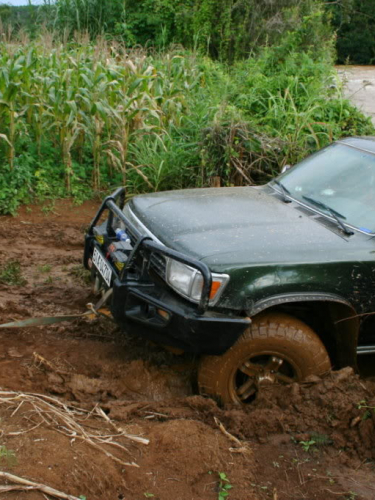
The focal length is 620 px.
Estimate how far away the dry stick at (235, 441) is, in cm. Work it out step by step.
Opposite edges: (213, 419), (250, 450)
Actual span ≈ 27.8 cm
Span in pixels = √((250 - 213)² + (450 - 419)²) = 48 px
Depth = focal length · actual span / span in pixels = 620 · 27.8 / 48 = 359.1 cm
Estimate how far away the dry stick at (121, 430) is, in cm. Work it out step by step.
Opposite edges: (93, 409), (147, 445)
Actual span ≈ 36.3 cm
Span in pixels = √((147 - 93)² + (445 - 409)²) = 65 px
Depth = focal length · actual span / span in pixels = 620 · 36.3 / 65 = 346.2 cm
